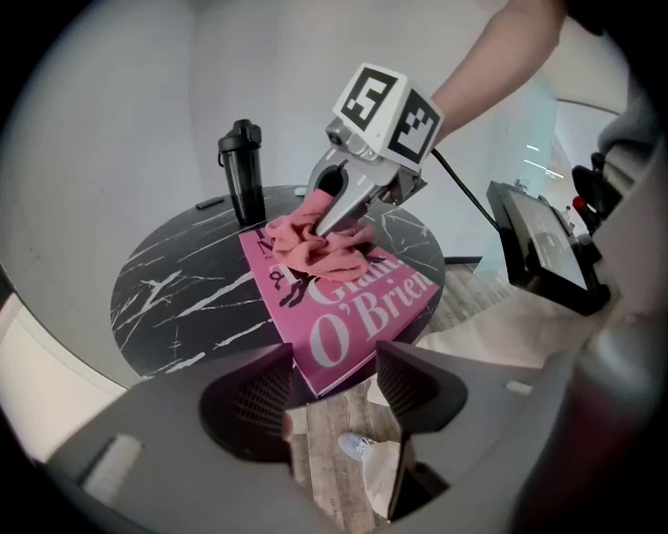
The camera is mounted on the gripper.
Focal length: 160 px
distance from camera to the spot at (332, 282)?
16.1 cm

what depth is the spot at (419, 257) at
26.4 cm

In this picture, how far from the camera is the spot at (370, 187)?
14.4 cm

Camera-to-spot at (216, 141) range?
62.7 cm

How far is the spot at (244, 194) from me, looking through this camera?
29.3 cm

Measure the spot at (370, 187) to the spot at (216, 141), straight line.
105.5 cm

Camera-to-spot at (458, 288) range?
128.5 cm

